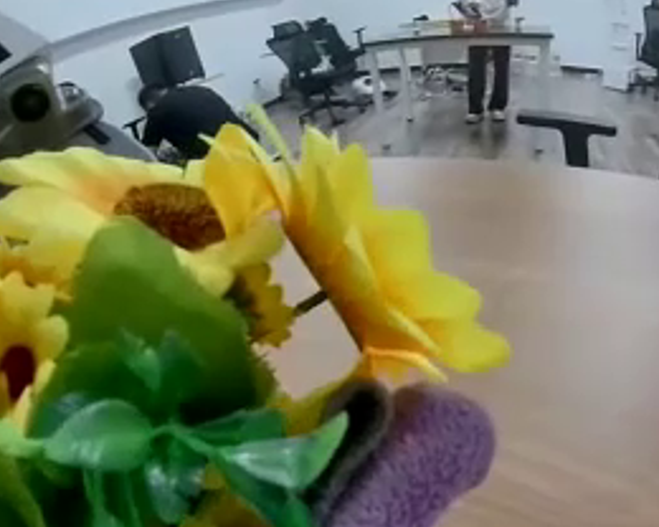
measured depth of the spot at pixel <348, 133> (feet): 11.3
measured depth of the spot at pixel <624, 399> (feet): 0.5
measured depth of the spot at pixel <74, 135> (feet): 0.6
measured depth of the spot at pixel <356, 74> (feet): 13.6
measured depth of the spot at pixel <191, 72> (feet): 10.9
